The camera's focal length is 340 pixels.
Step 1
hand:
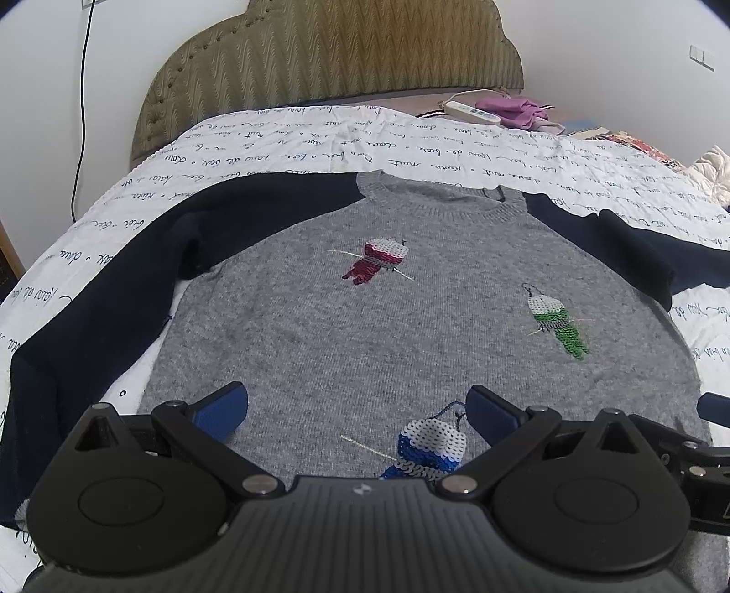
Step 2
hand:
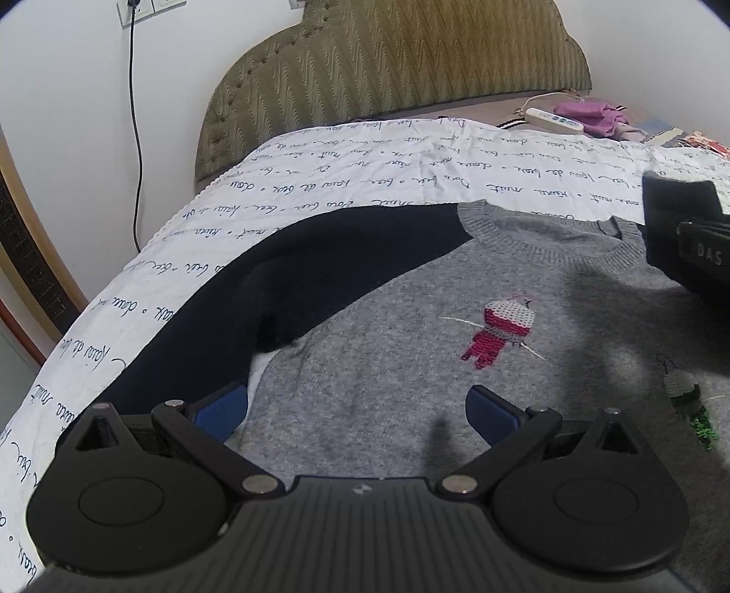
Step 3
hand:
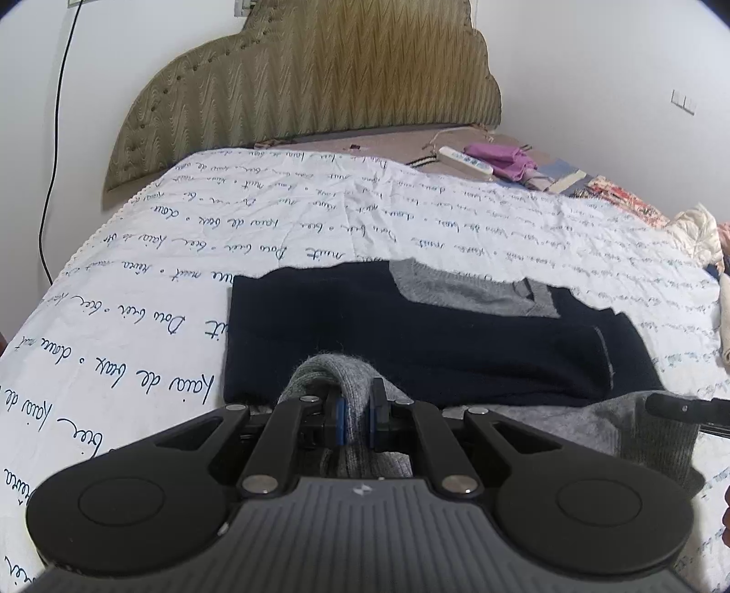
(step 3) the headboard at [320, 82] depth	857 mm
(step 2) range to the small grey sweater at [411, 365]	201 mm
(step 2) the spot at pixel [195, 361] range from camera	209 mm
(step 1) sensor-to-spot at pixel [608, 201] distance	417 mm
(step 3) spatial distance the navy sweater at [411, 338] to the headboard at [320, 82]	917 mm
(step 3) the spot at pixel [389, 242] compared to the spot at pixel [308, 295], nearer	the spot at pixel [308, 295]
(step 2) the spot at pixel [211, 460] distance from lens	67 mm
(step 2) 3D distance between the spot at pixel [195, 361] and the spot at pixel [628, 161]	685 mm
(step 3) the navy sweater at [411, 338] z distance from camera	283 mm
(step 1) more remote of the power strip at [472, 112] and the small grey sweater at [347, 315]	the power strip
